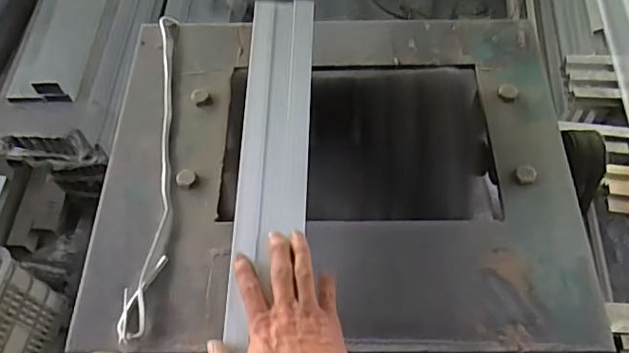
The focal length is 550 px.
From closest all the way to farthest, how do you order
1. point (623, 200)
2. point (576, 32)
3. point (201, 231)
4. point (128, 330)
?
point (128, 330) → point (201, 231) → point (623, 200) → point (576, 32)

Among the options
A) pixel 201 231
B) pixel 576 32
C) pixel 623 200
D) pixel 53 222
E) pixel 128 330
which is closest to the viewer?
pixel 128 330

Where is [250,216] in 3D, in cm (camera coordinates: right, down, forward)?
(-7.1, 4.5, 60.9)

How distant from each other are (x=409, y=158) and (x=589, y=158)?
0.954 ft

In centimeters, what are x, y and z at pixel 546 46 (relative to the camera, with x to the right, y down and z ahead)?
(84.4, -47.1, 200.1)

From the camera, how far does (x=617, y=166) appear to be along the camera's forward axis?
104.4cm

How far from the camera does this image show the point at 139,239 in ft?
2.288

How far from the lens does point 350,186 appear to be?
2.260 ft

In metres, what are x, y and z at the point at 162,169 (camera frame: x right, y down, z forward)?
(-0.203, -0.009, 0.734)

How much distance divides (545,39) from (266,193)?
1.751 meters

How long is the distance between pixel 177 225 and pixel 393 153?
0.951ft

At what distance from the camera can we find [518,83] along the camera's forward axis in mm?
806

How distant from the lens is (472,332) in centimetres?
62.0

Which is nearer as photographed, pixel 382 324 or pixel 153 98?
pixel 382 324

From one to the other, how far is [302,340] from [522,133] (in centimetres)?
43.5

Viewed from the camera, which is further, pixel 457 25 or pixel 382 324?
pixel 457 25

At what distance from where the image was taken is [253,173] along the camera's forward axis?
63.4cm

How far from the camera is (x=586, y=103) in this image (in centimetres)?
116.2

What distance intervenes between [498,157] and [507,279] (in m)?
0.175

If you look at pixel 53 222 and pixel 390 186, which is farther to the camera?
pixel 53 222

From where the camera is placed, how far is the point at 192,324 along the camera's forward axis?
632 millimetres

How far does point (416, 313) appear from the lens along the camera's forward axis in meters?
0.646

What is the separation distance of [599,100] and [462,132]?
2.009 feet
